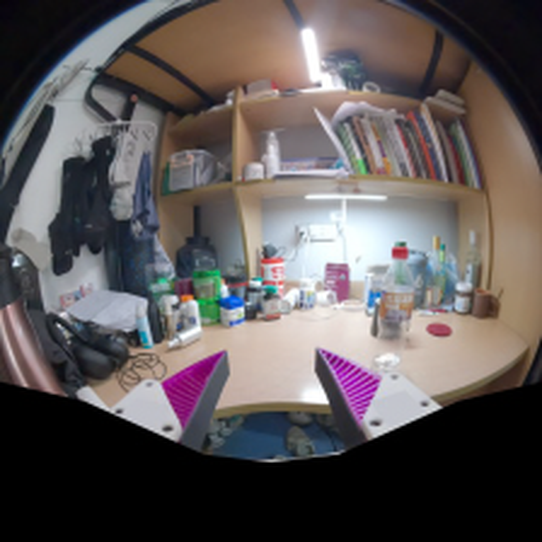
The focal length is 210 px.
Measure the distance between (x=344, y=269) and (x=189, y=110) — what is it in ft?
3.636

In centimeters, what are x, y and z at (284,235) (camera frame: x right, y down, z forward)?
(6.0, -17.1, 105.6)

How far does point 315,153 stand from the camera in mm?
948

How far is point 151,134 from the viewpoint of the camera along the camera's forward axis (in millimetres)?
580

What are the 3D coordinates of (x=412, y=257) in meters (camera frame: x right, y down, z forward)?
(0.522, -0.045, 0.661)

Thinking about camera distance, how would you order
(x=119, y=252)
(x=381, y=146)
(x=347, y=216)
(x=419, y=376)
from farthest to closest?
1. (x=347, y=216)
2. (x=119, y=252)
3. (x=381, y=146)
4. (x=419, y=376)

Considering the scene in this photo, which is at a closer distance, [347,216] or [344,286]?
[344,286]

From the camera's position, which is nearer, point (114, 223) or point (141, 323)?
point (141, 323)

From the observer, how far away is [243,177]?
699 millimetres

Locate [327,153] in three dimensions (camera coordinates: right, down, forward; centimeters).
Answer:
(28.2, -59.0, 93.3)

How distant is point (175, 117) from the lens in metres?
0.769

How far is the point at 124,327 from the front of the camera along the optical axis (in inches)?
16.74

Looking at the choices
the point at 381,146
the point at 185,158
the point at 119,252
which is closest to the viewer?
the point at 381,146

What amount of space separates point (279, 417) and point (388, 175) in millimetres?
1373

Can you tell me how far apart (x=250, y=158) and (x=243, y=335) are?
2.280 ft

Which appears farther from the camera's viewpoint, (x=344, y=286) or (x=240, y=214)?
(x=344, y=286)

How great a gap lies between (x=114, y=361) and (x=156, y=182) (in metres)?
0.765

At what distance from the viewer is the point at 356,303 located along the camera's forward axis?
80.7 centimetres

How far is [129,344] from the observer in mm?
460

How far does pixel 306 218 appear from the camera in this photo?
3.344ft

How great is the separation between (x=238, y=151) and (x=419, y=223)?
937 mm

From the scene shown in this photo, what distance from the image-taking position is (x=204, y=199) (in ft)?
2.935

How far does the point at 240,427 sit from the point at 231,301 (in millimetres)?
910
